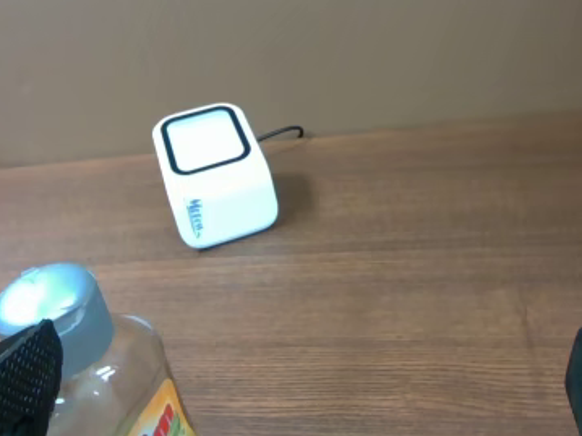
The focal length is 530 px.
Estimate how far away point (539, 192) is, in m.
0.46
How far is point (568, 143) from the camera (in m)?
0.53
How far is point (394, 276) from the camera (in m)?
0.39
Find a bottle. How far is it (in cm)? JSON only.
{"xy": [119, 412], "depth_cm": 16.9}
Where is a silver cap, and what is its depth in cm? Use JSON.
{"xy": [54, 292], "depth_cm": 16.0}
